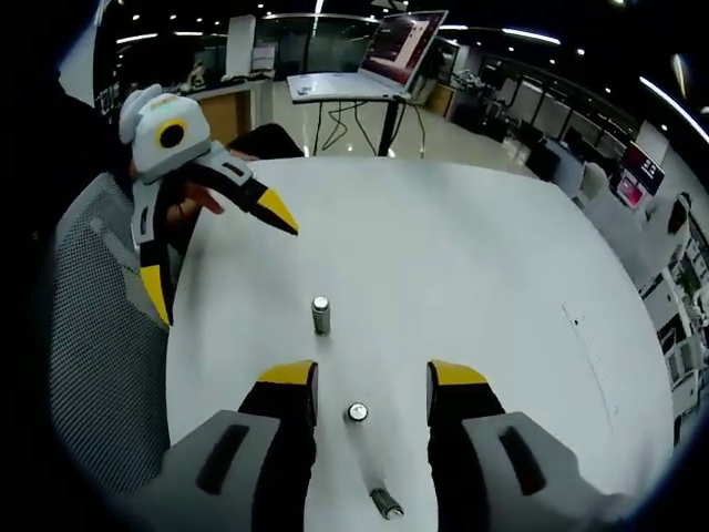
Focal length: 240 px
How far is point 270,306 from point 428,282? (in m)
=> Roughly 0.192 m.
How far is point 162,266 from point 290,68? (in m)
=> Roughly 5.556 m.
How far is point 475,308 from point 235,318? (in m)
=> Roughly 0.288 m.
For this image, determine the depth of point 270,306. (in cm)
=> About 24.1 cm from the camera.
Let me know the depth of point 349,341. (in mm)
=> It's about 228 mm away.
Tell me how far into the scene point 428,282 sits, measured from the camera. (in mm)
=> Approximately 292 mm.
